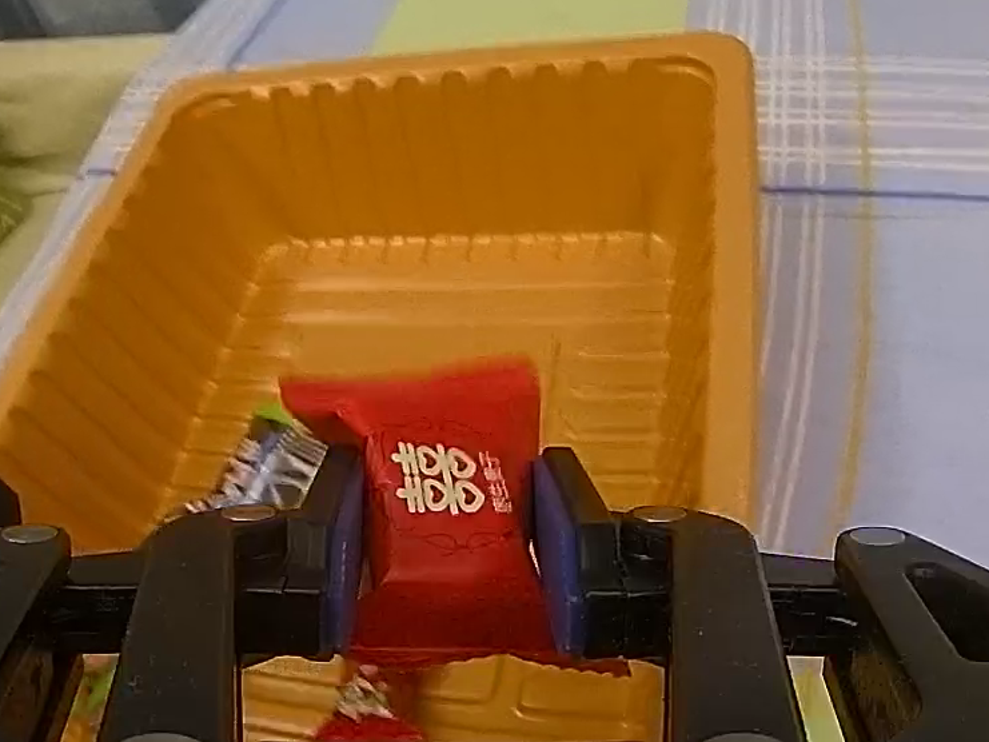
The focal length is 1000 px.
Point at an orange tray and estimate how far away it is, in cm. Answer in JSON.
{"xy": [553, 203], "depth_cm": 35.1}
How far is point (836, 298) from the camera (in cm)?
30.8
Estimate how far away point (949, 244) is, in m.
0.309
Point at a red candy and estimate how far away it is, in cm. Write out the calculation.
Position in the image: (449, 443)
Endpoints: (408, 378), (435, 663)
Apparent span = sqrt((435 - 408)^2 + (663 - 378)^2) = 286 px
Real span ≈ 4.1 cm
Distance = focal length * real span / apparent span = 1000 * 4.1 / 286 = 14.3 cm
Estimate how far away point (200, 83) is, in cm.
37.1
